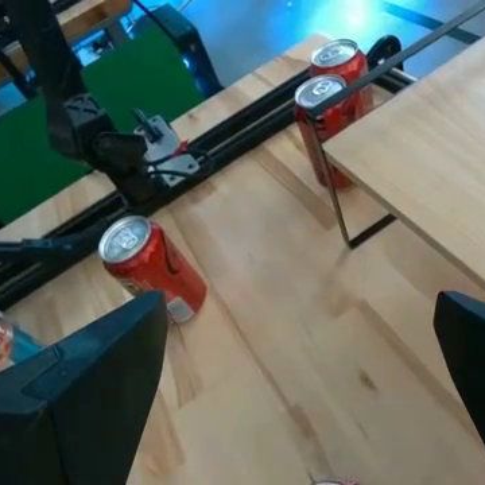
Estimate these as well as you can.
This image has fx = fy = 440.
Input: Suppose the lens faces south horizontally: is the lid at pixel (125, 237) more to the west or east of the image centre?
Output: east
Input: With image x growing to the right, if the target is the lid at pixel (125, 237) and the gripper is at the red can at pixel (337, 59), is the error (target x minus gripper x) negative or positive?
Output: negative
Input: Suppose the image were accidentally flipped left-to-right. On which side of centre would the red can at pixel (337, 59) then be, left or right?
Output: left
